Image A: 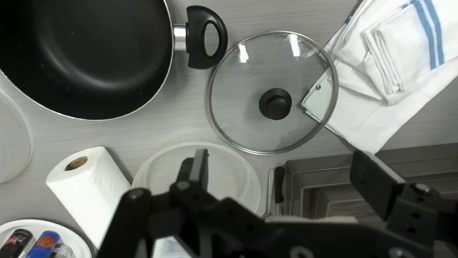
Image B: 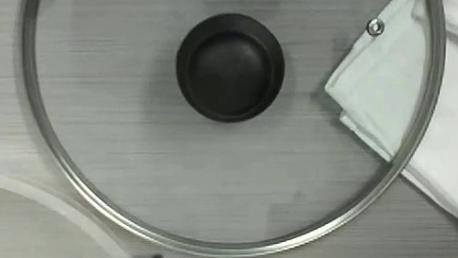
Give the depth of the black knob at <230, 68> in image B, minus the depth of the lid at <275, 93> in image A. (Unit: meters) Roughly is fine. -0.09 m
